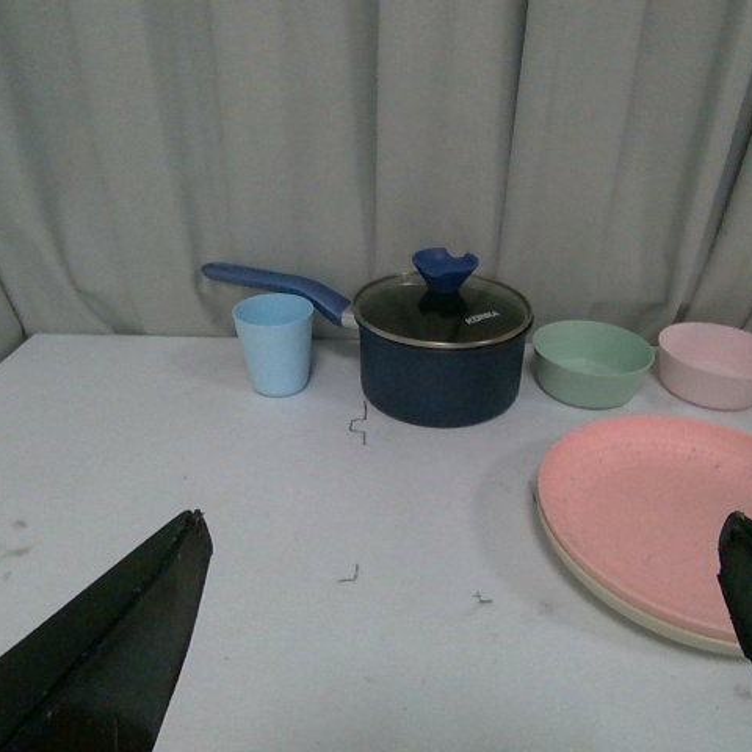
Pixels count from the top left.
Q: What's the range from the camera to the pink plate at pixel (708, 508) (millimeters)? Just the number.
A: 472
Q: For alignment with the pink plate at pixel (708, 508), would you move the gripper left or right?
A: right
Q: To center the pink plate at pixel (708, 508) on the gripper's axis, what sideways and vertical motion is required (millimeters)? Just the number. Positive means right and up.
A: (230, -248)
